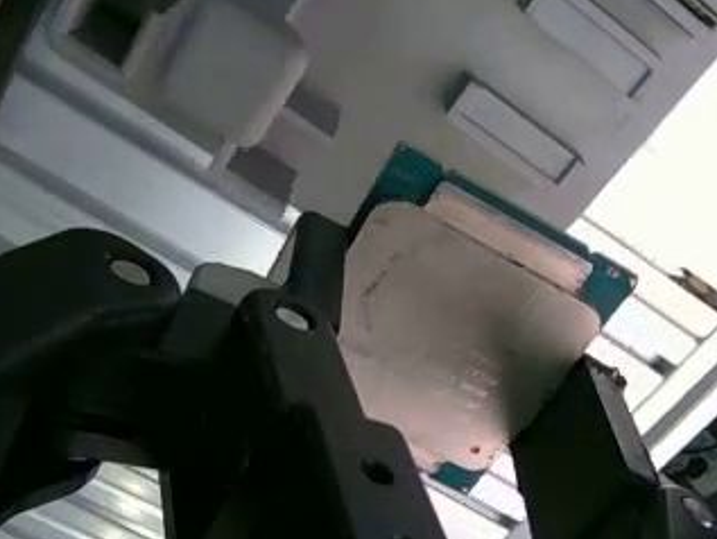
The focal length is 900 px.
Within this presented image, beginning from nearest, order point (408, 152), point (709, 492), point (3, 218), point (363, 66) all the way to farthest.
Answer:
point (408, 152)
point (363, 66)
point (3, 218)
point (709, 492)

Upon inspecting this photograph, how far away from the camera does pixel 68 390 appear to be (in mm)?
102

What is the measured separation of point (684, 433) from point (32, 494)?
15.43 inches

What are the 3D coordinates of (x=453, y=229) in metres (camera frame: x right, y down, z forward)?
(0.015, -0.006, 0.141)

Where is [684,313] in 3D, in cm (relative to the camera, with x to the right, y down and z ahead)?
(15.0, 2.0, 40.8)

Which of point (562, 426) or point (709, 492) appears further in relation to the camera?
point (709, 492)

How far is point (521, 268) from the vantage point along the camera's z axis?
5.62 inches

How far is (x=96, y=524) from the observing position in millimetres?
480

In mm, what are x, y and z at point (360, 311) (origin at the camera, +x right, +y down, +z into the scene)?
(0, 7, 147)

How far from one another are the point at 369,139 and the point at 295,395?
0.936 ft

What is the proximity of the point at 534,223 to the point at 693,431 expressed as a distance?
1.089 ft

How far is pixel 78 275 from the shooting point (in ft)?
0.337

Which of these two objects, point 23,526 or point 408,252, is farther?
point 23,526

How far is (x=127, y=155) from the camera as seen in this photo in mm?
386

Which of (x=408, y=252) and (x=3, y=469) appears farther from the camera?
(x=408, y=252)

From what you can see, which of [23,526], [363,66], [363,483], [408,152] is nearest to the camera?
[363,483]

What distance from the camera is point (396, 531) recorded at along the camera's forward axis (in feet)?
0.259

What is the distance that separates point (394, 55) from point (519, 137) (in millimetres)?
58

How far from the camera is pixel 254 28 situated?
0.717ft

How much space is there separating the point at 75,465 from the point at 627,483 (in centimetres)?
7.6

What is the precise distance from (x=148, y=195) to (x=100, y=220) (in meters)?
0.026

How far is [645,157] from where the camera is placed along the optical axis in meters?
0.376

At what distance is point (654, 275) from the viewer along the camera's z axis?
0.400m
